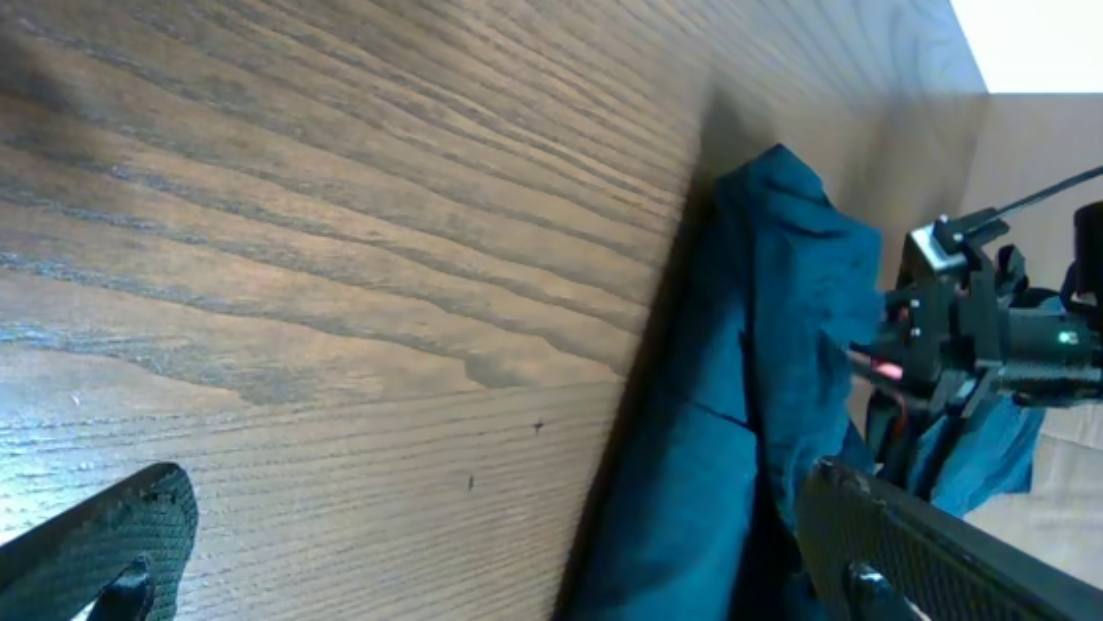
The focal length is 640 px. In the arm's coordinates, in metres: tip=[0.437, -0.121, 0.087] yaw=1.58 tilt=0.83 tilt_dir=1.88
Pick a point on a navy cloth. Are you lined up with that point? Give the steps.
Navy cloth: at (743, 414)
Going straight down, the gripper lands at: (218, 337)
Gap right in the image ≈ 0.209 m
Gap up in the image ≈ -0.076 m
Image right, in the arm's axes = (cos(yaw), sin(yaw)) = (cos(1.58), sin(1.58)) = (-0.009, 1.000)
Image up, in the arm's axes = (-sin(yaw), cos(yaw)) = (-1.000, -0.009)
Move = gap right × image right + gap up × image up = 0.209 × (-0.009, 1.000) + (-0.076) × (-1.000, -0.009) = (0.074, 0.210) m
New position = tip + move = (0.437, -0.121) + (0.074, 0.210) = (0.511, 0.089) m
Length of the move = √(0.074² + 0.210²) = 0.223 m
Lined up (within 0.02 m)? 0.223 ≥ 0.02, so no
